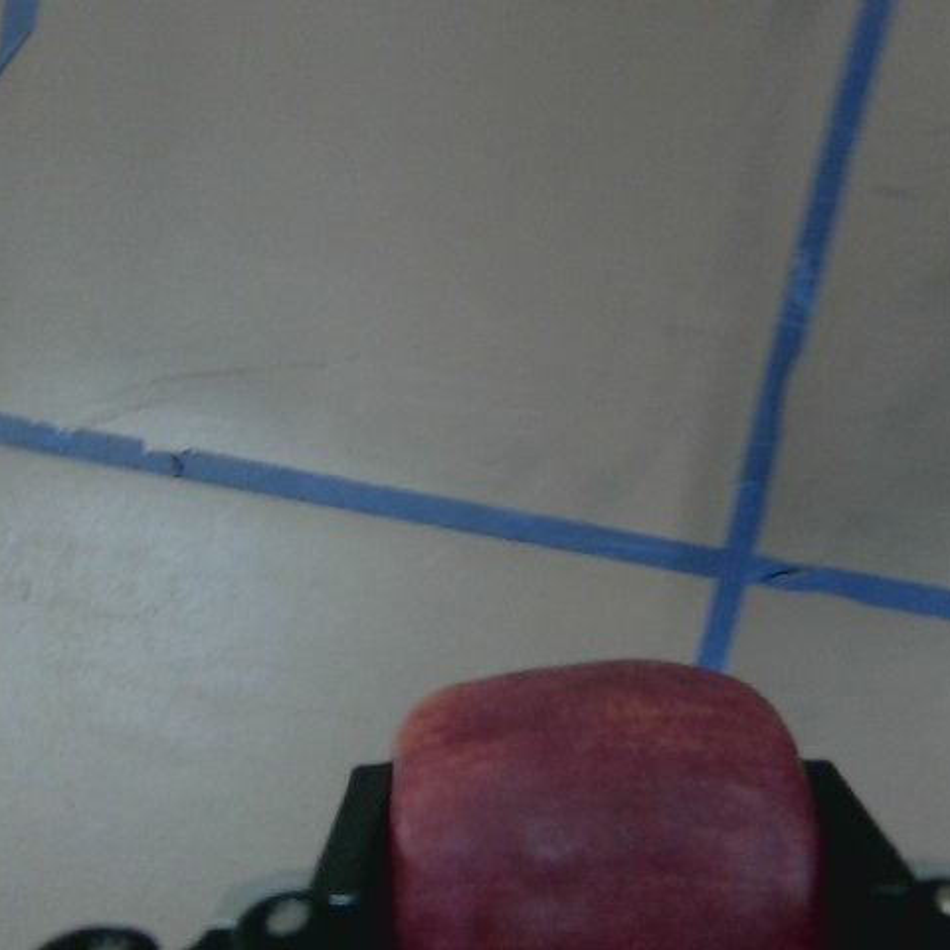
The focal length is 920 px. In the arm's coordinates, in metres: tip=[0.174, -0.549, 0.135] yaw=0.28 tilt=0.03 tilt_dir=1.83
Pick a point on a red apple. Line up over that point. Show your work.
Red apple: at (594, 806)
Going straight down, the gripper lands at: (590, 806)
Error right in the picture ~ -0.001 m
Error up in the picture ~ 0.013 m
Picture right, in the arm's axes = (cos(yaw), sin(yaw)) = (cos(0.28), sin(0.28)) = (0.961, 0.276)
Picture up, in the arm's axes = (-sin(yaw), cos(yaw)) = (-0.276, 0.961)
Move = error right * picture right + error up * picture up = -0.001 * (0.961, 0.276) + 0.013 * (-0.276, 0.961) = (-0.005, 0.012) m
Target = tip + move = (0.174, -0.549) + (-0.005, 0.012) = (0.169, -0.537) m
Distance to move = sqrt((-0.005)**2 + 0.012**2) = 0.013 m
Lined up to begin with (within 0.02 m)? 0.013 < 0.02, so yes
